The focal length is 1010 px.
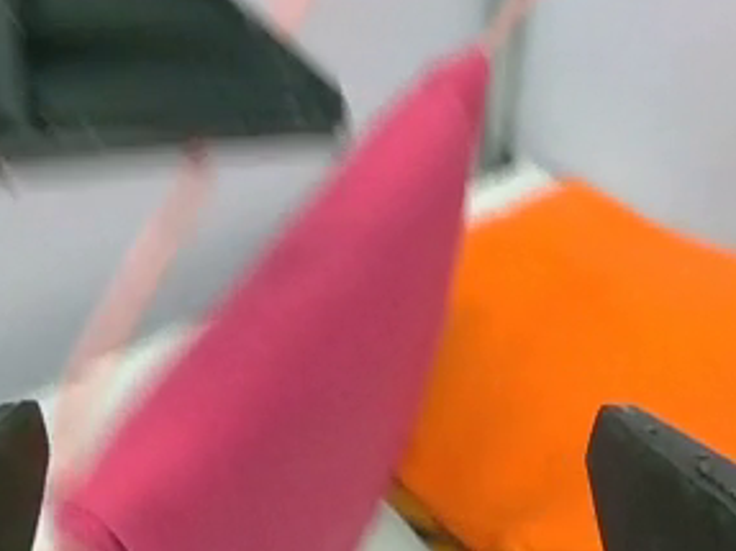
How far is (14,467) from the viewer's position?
0.436 ft

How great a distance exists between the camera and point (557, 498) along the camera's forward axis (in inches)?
20.93

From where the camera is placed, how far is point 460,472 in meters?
0.55

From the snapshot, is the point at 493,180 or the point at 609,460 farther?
the point at 493,180

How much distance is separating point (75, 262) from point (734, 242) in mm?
508

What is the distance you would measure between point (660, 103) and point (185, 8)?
61.0 cm

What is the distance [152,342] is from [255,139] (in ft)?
1.96

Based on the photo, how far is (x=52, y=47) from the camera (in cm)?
22.4

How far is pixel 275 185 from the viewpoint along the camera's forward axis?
83.5 centimetres

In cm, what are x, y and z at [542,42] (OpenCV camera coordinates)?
(14.2, -19.7, 85.7)

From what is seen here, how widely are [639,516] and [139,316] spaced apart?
724 millimetres

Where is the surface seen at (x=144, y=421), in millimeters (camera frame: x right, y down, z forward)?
(-69, 43, 298)

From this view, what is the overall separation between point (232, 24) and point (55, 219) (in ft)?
1.73

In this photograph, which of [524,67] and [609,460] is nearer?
[609,460]

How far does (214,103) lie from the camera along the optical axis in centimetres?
24.1

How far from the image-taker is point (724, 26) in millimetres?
713

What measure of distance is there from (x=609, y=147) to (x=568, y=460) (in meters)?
0.36

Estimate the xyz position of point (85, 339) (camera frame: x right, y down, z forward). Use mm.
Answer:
(-231, 48, 792)

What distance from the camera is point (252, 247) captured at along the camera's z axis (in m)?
0.85

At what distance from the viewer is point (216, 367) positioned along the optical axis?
31.3 cm
